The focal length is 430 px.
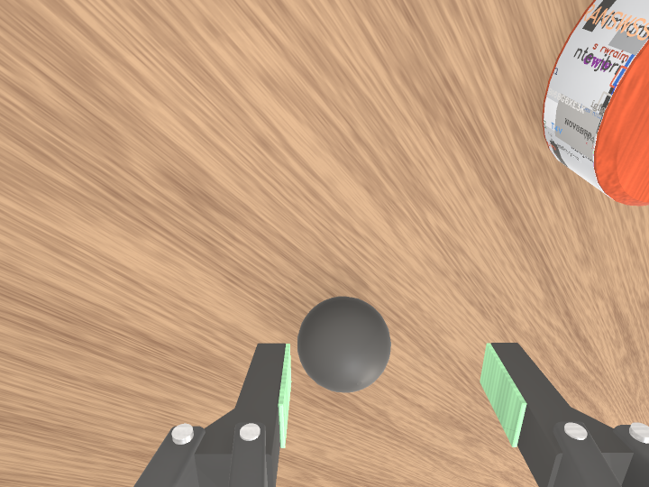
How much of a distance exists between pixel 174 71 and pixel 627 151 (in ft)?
0.46

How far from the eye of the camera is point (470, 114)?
6.03 inches

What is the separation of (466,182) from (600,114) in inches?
2.05

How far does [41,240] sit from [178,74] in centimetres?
7.1

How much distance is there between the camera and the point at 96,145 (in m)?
0.12

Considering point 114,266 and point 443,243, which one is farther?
point 443,243

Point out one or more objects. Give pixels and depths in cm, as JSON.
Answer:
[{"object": "ball", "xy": [343, 344], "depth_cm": 16.5}]

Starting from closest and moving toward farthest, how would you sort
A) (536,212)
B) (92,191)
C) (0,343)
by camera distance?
(92,191)
(0,343)
(536,212)

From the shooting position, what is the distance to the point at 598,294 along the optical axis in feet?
0.85

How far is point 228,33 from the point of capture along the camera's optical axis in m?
0.12

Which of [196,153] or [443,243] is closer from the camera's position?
[196,153]

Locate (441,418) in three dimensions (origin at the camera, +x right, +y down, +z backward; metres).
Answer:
(0.083, 0.124, -0.307)

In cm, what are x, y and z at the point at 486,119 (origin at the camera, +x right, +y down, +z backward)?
(5.9, -4.5, -15.6)

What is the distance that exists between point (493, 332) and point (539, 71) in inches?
6.04

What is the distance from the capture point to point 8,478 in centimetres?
21.3

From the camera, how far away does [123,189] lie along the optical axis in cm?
13.5

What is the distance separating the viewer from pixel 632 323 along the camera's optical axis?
29.5 cm

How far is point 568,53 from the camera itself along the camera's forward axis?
0.14 meters
